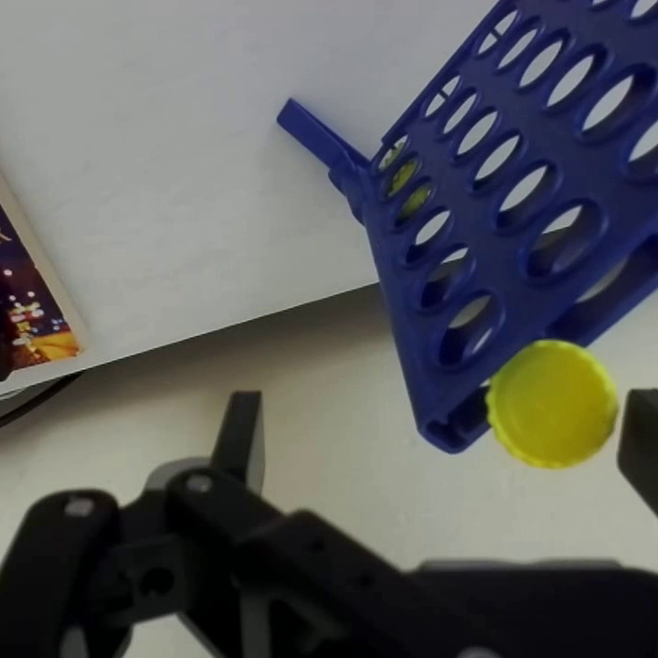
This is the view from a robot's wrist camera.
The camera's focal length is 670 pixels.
Prompt: Compute the depth of the yellow disc at pixel (554, 389) in camera coordinates. I need it in mm.
Response: Around 165 millimeters.

Prompt: How broad is the yellow disc at pixel (554, 389), in mm?
Response: Approximately 30 millimeters.

